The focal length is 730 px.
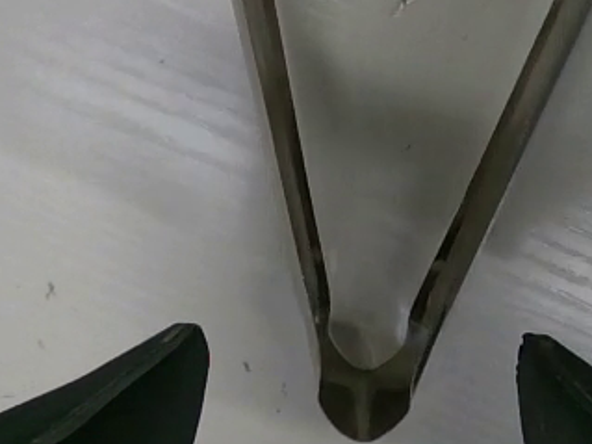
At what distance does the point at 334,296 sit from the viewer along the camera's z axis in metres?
0.172

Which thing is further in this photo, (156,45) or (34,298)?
(34,298)

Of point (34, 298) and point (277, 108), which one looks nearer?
point (277, 108)

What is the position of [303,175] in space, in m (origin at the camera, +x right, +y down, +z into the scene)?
(0.002, -0.010, 0.159)

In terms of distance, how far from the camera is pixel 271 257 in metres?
0.170

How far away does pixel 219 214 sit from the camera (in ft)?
0.549

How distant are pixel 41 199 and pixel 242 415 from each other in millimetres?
74

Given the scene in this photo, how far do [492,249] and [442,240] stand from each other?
0.011m

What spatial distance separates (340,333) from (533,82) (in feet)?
0.245

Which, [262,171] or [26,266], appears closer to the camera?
[262,171]

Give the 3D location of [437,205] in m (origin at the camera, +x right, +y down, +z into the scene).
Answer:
(0.031, -0.004, 0.156)

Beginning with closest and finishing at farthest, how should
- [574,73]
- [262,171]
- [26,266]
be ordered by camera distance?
[574,73]
[262,171]
[26,266]

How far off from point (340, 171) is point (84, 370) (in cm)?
9.1

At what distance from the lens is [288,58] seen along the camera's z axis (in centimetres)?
14.7

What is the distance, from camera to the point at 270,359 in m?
0.185

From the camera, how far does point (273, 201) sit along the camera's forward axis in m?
0.163

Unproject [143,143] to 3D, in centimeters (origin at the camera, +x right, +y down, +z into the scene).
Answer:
(-3.2, -1.6, 16.2)

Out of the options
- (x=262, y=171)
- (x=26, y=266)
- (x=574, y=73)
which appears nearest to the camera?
(x=574, y=73)

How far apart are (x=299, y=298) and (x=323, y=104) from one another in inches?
1.90

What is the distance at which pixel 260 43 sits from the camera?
0.482ft

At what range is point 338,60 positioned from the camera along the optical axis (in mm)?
146

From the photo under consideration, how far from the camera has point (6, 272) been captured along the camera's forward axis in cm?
18.6
